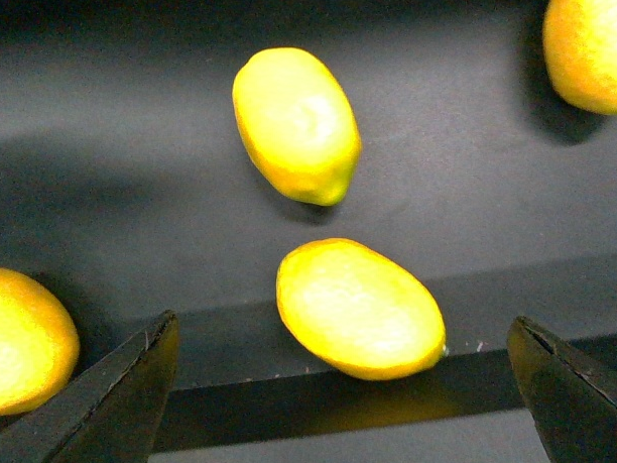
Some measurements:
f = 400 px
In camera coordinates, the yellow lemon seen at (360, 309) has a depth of 16.7 centimeters.
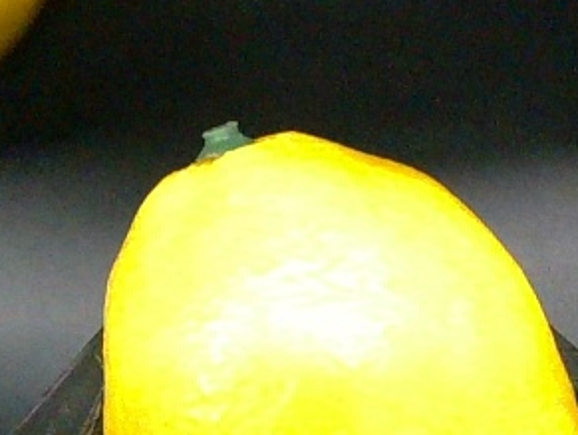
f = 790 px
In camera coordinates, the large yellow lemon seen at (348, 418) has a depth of 7.0 centimeters.
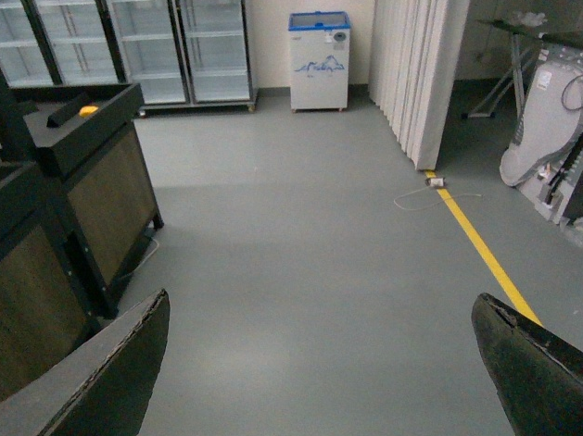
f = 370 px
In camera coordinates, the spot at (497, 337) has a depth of 8.8 centimeters.
